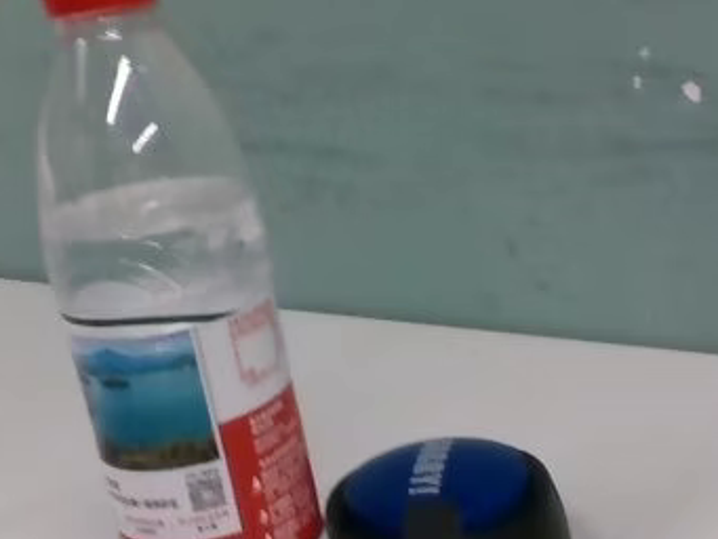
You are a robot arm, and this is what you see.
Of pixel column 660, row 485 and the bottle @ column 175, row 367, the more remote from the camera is pixel column 660, row 485.
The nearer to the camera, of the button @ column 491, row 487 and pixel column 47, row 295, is the button @ column 491, row 487.
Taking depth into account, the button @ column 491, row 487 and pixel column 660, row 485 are 94 mm apart.
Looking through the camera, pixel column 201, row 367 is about 359 mm away.
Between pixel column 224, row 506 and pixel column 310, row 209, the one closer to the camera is pixel column 224, row 506.
